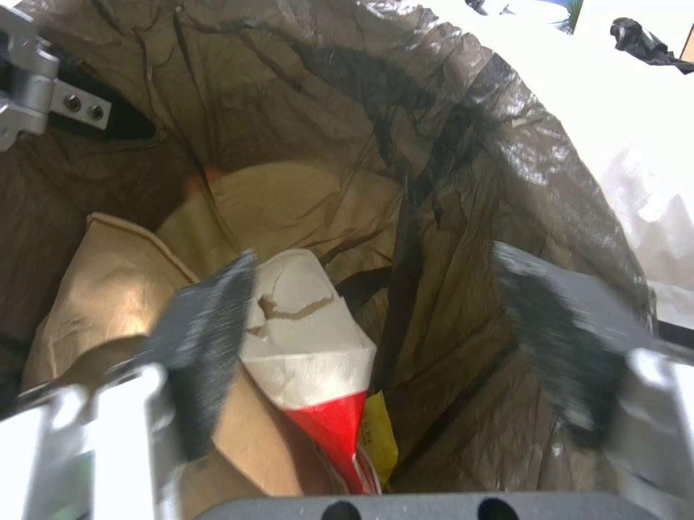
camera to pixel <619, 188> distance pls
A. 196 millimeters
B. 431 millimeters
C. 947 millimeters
B.
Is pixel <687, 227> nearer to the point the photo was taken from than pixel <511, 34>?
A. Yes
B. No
A.
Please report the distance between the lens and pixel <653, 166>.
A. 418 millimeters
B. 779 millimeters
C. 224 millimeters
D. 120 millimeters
A.
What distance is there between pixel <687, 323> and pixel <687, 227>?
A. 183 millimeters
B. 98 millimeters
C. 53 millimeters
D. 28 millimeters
B.
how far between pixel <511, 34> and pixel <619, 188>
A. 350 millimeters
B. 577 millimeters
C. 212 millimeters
C.
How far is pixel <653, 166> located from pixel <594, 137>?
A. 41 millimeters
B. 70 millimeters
B.
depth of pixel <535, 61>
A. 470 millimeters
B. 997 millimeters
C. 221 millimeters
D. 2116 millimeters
A.
